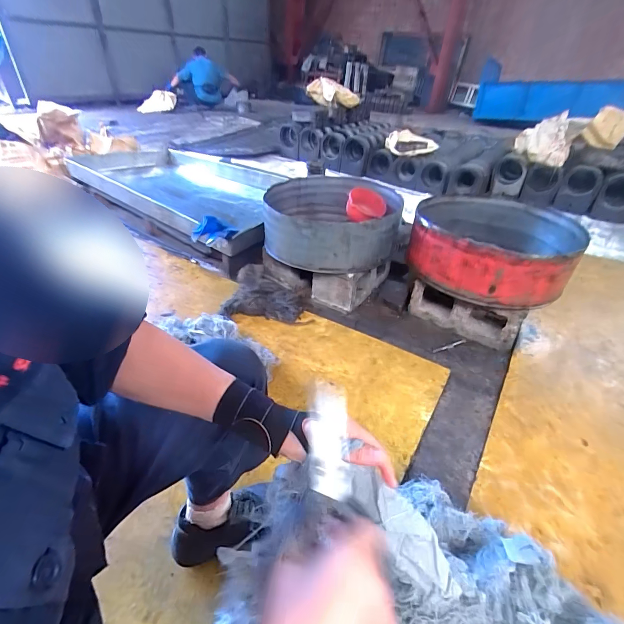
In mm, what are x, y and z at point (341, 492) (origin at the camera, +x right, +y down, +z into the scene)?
(24, 147, 282)

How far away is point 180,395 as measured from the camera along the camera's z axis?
0.366m

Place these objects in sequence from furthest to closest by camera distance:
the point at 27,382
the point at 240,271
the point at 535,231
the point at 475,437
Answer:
the point at 240,271, the point at 535,231, the point at 475,437, the point at 27,382

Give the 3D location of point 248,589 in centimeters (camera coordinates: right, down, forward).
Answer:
(-8.6, 37.3, 46.7)

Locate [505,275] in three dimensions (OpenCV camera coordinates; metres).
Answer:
(0.565, -0.107, 1.013)

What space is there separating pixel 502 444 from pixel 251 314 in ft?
2.991

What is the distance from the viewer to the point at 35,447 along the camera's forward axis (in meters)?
0.249

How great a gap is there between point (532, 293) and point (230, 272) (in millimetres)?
1192

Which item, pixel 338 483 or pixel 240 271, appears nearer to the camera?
pixel 338 483

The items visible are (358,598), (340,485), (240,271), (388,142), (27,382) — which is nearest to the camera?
(358,598)

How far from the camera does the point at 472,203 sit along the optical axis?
4.434 feet

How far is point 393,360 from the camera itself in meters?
1.142

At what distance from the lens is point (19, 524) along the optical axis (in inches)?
8.61

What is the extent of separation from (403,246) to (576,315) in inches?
30.21

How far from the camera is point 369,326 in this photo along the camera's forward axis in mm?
1310

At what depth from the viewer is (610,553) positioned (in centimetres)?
74.3

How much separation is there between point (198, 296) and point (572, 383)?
136.7 cm

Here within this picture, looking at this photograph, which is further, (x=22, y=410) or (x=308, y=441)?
(x=308, y=441)

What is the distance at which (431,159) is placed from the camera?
2473mm

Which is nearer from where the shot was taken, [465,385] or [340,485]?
[340,485]

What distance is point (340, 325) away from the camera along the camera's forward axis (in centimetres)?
128.9

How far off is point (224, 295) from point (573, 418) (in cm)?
125.9

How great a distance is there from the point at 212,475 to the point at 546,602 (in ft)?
1.837
